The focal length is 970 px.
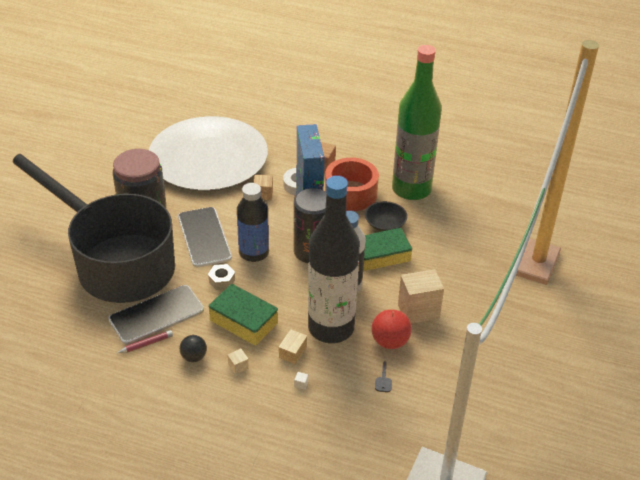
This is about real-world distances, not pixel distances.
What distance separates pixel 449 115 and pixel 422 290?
588 mm

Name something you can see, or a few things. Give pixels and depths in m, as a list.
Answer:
- block [421, 296]: 1.542 m
- jar [139, 174]: 1.675 m

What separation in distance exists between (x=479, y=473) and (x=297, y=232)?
0.514m

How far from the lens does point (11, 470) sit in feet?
4.473

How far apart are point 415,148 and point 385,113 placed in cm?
30.2

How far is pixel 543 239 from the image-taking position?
163.3 cm

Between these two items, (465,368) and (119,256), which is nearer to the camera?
(465,368)

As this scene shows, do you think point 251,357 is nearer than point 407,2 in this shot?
Yes

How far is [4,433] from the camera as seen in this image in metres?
1.409

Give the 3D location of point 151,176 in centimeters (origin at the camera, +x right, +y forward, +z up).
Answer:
(-29.3, 168.7, 11.1)

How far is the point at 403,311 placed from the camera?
1.583 metres

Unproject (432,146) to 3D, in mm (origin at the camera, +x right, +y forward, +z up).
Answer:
(201, 1735, 167)

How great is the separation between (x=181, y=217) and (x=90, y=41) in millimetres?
660

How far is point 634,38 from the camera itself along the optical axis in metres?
2.247

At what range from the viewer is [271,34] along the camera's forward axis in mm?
2229

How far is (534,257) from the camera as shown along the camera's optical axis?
1669mm

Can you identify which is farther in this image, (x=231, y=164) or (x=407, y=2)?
(x=407, y=2)

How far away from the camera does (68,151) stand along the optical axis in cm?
189.6
